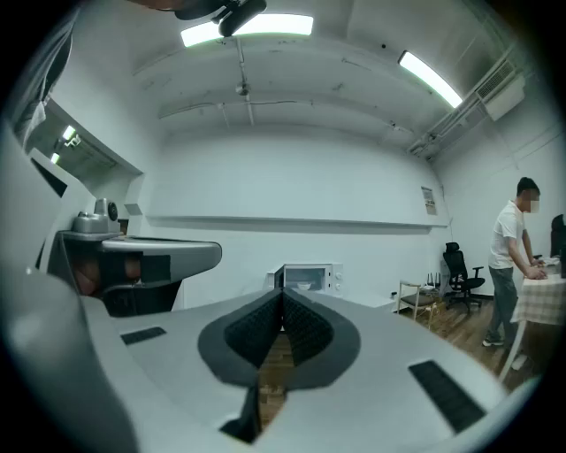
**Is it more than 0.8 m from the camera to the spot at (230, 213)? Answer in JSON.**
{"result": true}

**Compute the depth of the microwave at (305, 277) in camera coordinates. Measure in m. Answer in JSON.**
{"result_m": 0.89}

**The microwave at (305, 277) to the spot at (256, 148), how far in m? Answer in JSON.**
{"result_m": 1.70}

